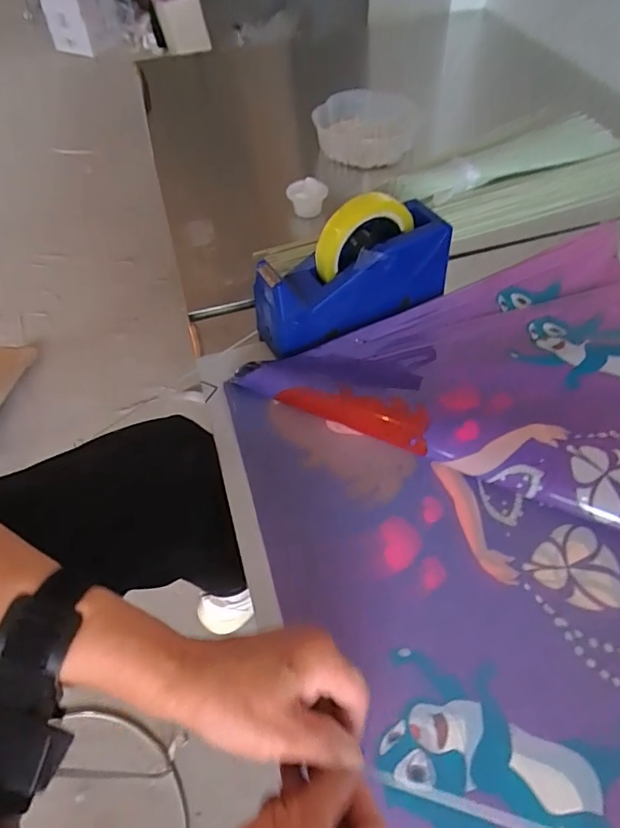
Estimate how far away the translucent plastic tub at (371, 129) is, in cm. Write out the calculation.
Edge pixels: (311, 120), (418, 120)
Actual size ≈ 16.0 cm
Size in pixels = 418 - 311 = 107 px
Focal length ≈ 500 px
Depth = focal length * actual size / size in pixels = 500 * 16.0 / 107 = 74.8 cm
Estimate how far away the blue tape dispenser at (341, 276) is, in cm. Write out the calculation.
Edge pixels: (254, 304), (450, 225)
Actual size ≈ 21.1 cm
Size in pixels = sqrt((450 - 254)^2 + (304 - 225)^2) = 211 px
Depth = focal length * actual size / size in pixels = 500 * 21.1 / 211 = 50.0 cm
